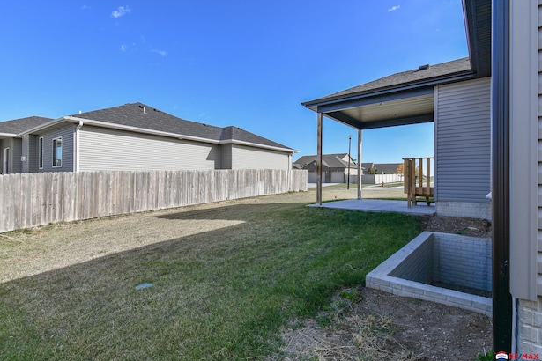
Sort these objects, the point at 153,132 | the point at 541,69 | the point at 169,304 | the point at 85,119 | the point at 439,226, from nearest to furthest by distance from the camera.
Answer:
the point at 541,69 < the point at 169,304 < the point at 439,226 < the point at 85,119 < the point at 153,132

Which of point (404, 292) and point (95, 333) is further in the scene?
point (404, 292)

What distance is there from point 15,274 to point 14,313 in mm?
1584

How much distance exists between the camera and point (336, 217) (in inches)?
276

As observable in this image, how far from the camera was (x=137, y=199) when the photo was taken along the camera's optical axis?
9544mm

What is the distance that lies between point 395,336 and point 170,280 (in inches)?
99.6

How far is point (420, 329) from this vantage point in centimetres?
217

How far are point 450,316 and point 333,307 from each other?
1.02 meters

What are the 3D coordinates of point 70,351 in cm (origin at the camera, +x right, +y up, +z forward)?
(-147, -126, 190)

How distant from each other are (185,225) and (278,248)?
3.39m

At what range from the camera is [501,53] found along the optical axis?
5.37 feet

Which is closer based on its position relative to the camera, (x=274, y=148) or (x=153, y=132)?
(x=153, y=132)

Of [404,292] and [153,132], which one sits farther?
[153,132]

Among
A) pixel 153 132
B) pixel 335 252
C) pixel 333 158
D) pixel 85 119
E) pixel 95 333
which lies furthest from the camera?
pixel 333 158

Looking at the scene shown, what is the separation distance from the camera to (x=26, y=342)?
2.03m

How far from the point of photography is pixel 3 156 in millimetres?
15258

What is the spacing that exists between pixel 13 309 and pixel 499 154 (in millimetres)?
4371

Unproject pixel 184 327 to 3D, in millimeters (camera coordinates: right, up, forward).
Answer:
(-730, -1237, 2191)

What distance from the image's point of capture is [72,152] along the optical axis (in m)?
10.1

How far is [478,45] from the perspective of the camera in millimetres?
4616

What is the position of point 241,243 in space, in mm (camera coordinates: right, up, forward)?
(-556, -1197, 4947)

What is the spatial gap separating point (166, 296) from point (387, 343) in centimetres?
217

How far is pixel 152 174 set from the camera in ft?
33.1
